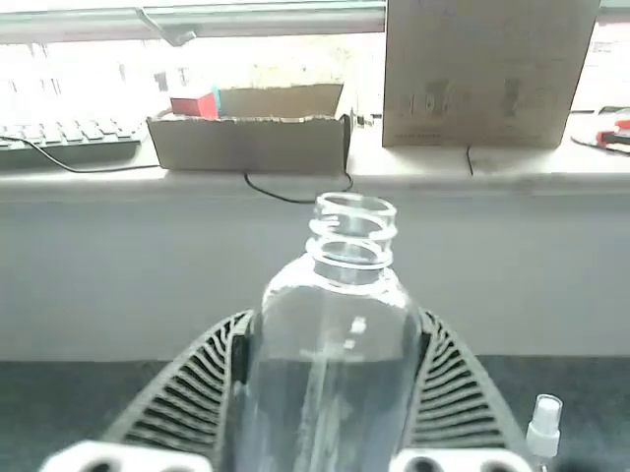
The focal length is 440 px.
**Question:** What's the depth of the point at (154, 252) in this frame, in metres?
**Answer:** The camera is 0.507 m from the point at (154, 252).

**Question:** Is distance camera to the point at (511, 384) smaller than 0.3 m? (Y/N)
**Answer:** N.

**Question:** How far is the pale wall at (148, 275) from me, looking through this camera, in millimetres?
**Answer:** The depth is 524 mm.

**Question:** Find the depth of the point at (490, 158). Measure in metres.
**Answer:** The point at (490, 158) sits about 0.448 m away.

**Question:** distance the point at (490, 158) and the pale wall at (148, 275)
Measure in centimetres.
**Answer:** The distance is about 40.3 cm.

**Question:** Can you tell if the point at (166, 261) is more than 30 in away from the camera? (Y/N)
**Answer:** N.

